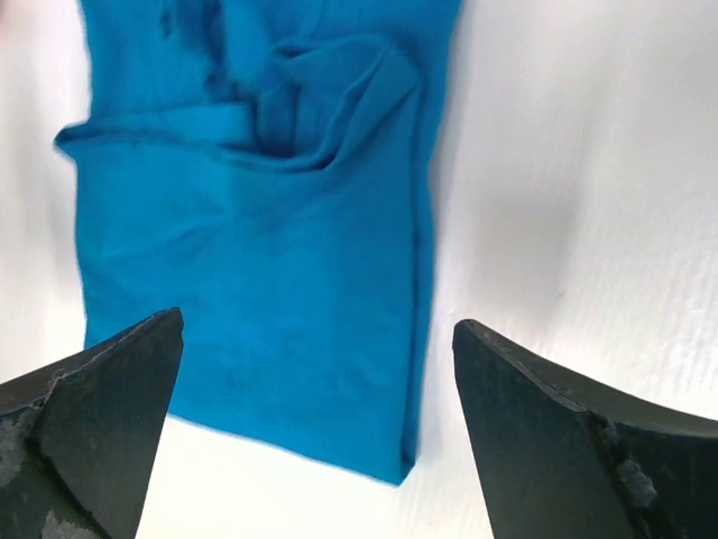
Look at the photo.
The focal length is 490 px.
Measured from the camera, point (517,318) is 0.211 m away.
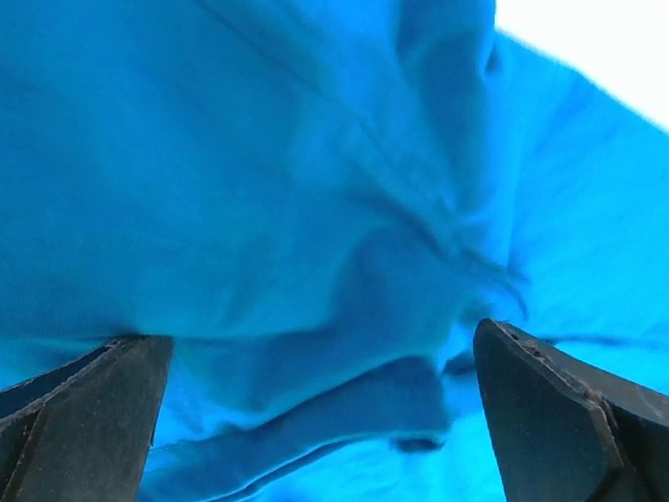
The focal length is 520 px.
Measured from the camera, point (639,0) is 0.153 m away.
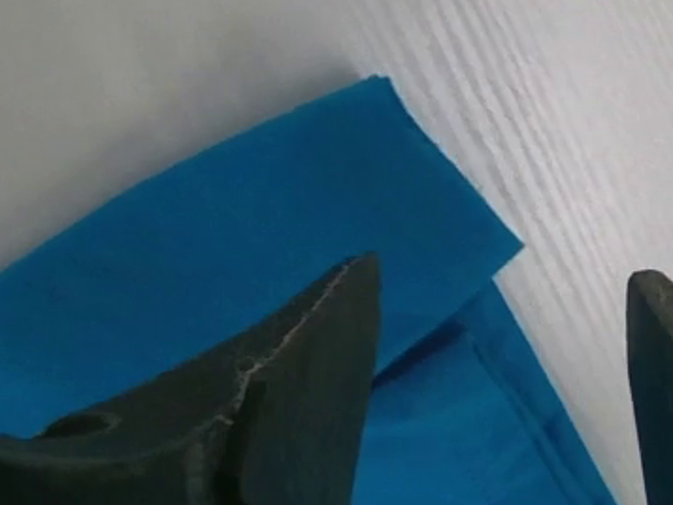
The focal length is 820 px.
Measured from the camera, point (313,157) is 0.200 m away.
